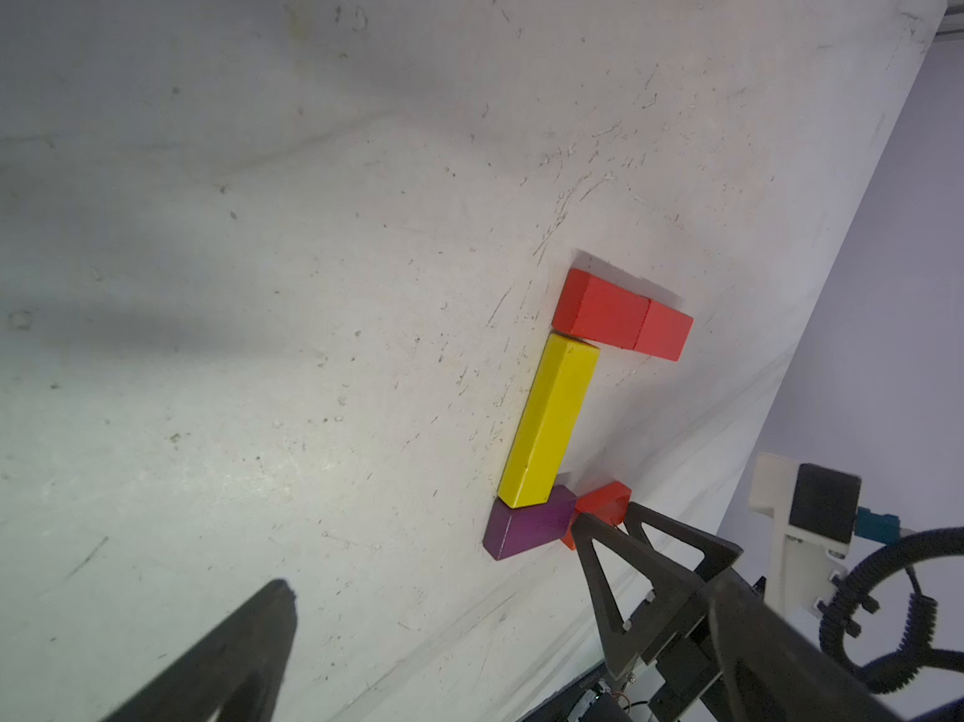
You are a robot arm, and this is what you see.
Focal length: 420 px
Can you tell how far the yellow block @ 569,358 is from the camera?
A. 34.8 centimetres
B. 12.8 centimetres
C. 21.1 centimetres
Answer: C
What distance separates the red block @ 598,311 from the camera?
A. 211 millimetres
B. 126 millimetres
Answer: A
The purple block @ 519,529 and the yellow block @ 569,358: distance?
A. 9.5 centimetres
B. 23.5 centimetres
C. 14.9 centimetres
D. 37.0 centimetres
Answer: A
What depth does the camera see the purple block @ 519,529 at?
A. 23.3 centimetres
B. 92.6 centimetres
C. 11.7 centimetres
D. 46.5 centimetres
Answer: A
